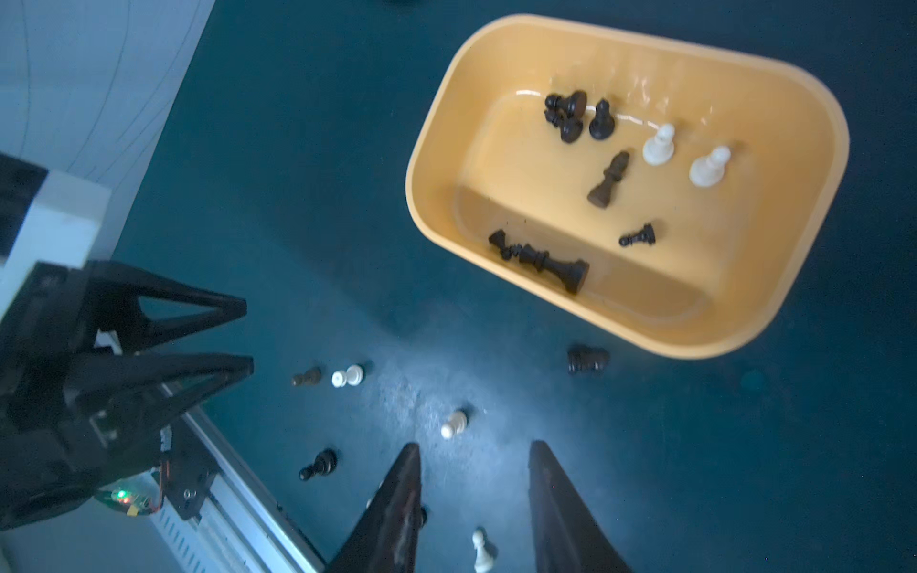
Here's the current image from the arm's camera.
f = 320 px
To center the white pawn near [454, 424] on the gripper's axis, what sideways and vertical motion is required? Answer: 0.9 centimetres to the left, 13.6 centimetres down
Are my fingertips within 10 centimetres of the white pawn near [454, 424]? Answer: no
